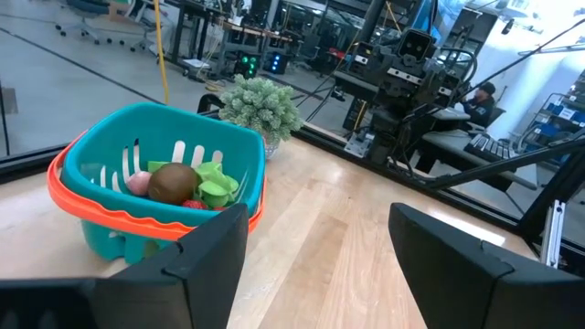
1. What's the lateral misalignment of the kiwi relative to the jaws?
14.8cm to the left
2. Measure the gap from the fingertips to the teal tupperware basket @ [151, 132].
35.0cm
3. How far back from the lens is the kiwi?
33.6cm
